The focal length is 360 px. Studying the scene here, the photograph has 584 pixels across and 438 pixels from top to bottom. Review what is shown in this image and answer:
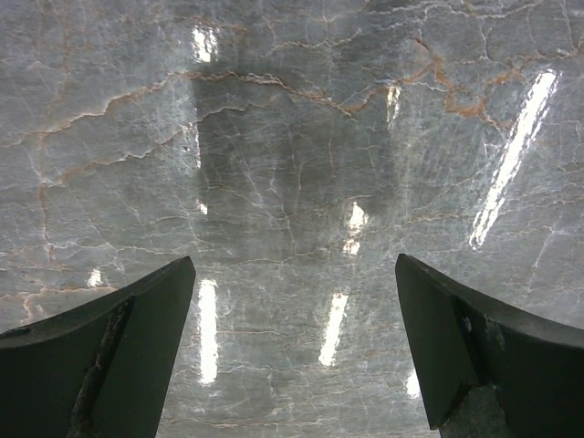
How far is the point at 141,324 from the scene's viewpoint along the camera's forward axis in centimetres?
10.1

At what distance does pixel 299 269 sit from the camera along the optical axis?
0.18m

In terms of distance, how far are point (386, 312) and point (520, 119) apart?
0.376 ft

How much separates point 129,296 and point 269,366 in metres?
0.14

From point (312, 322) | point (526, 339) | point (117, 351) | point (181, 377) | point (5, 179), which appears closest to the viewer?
point (526, 339)

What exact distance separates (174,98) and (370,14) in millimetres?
80

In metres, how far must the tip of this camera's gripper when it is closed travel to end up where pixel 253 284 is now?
0.05

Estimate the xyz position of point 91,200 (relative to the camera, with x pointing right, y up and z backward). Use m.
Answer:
(-0.094, 0.009, -0.163)

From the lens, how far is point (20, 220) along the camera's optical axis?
168mm

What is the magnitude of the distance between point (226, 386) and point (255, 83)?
0.19 metres

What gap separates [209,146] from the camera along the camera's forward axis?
0.15 m

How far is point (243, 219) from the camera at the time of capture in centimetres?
16.9

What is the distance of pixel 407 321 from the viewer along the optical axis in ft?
0.44

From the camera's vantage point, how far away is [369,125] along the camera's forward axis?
147 millimetres

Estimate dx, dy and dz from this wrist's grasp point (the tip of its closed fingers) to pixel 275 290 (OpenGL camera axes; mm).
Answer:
(-10, -19, -41)

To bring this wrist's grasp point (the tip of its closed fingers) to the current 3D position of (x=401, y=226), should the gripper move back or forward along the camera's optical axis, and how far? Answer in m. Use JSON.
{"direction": "forward", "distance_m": 0.022}

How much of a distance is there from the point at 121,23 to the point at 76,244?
0.347 feet

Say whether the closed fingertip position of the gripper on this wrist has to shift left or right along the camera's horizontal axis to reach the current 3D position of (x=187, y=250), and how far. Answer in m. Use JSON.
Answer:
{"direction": "left", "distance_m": 0.053}

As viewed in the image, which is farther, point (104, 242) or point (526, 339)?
point (104, 242)

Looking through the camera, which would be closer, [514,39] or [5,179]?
[514,39]

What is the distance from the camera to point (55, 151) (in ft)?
0.50

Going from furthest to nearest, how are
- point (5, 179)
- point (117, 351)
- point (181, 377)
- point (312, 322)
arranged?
point (181, 377) > point (312, 322) > point (5, 179) > point (117, 351)

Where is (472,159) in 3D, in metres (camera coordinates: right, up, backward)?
(0.076, 0.026, -0.154)

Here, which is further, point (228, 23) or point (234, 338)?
point (234, 338)

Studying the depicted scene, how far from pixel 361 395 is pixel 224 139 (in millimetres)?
188

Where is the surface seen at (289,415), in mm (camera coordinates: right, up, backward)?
(-5, -135, -245)

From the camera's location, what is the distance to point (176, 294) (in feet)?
0.43
